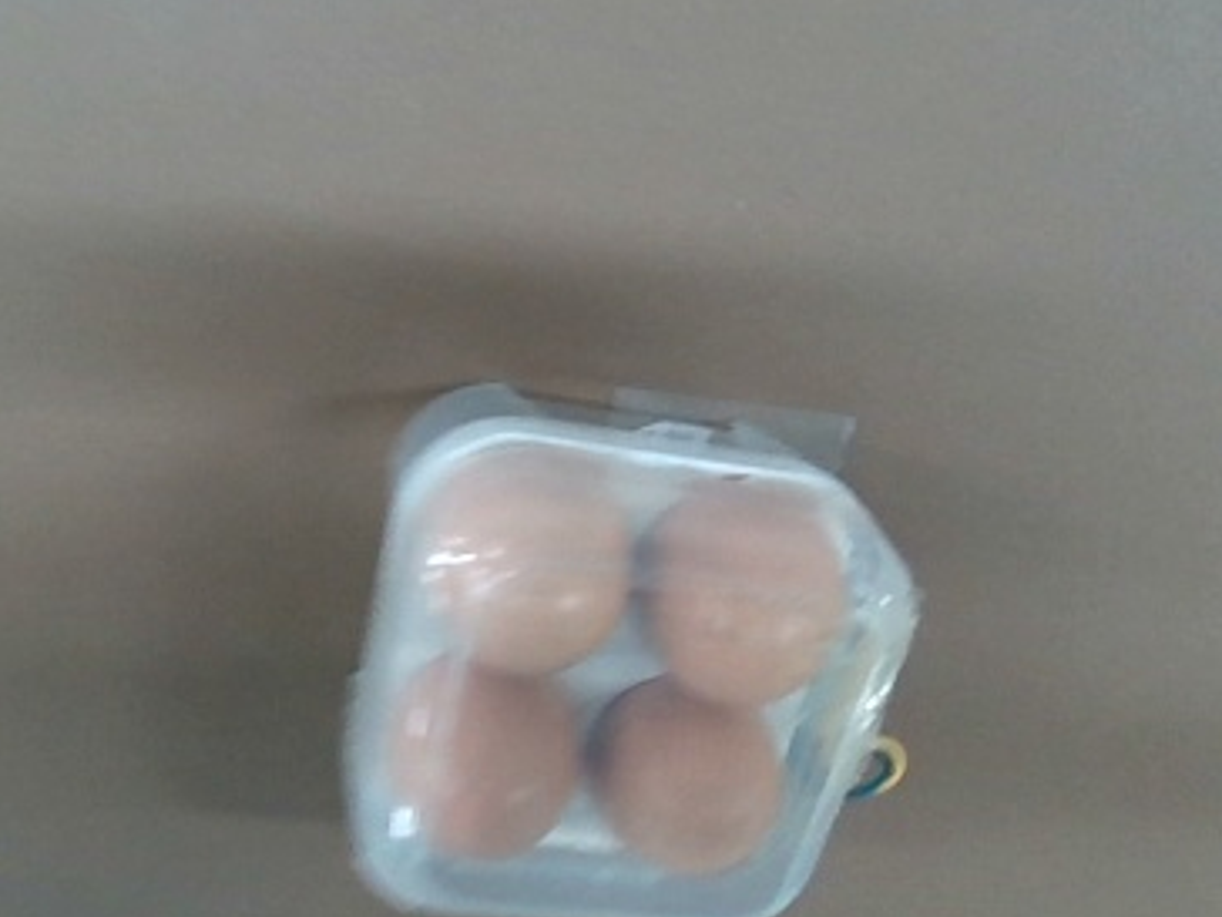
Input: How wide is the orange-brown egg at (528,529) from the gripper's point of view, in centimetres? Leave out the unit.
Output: 4.0
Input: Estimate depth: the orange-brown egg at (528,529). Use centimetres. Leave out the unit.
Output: 25.1
